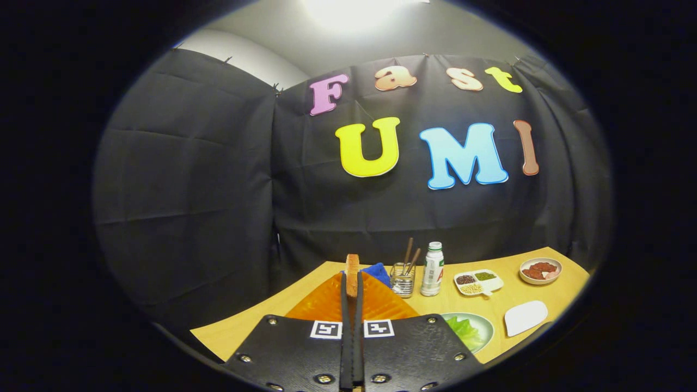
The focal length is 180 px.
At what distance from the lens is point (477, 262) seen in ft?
1.905

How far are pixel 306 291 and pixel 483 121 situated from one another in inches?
41.71

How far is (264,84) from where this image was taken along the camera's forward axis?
2.678 ft

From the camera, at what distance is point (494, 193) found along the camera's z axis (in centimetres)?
55.4

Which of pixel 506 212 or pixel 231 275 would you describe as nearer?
pixel 506 212

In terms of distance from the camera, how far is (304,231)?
90.5 centimetres

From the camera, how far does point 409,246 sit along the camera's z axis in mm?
541

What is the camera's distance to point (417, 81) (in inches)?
25.27

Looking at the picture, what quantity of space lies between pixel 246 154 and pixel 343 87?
2.233ft

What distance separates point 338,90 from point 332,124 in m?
0.271

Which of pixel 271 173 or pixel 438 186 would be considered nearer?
pixel 438 186

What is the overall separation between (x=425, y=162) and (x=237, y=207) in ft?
2.946

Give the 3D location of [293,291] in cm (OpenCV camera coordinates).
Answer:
(-21.5, 36.3, 54.3)

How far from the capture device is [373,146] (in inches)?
29.56

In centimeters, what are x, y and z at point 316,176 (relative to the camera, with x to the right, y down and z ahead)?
(-18.3, -15.3, 86.4)

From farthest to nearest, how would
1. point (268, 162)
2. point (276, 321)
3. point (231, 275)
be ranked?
point (268, 162), point (231, 275), point (276, 321)

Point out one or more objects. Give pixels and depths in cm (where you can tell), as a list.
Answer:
- bottle (433, 269): 42.9 cm
- wooden table (236, 330)
- orange mat (321, 302)
- pale green plate (484, 326)

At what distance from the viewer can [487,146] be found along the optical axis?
542 mm
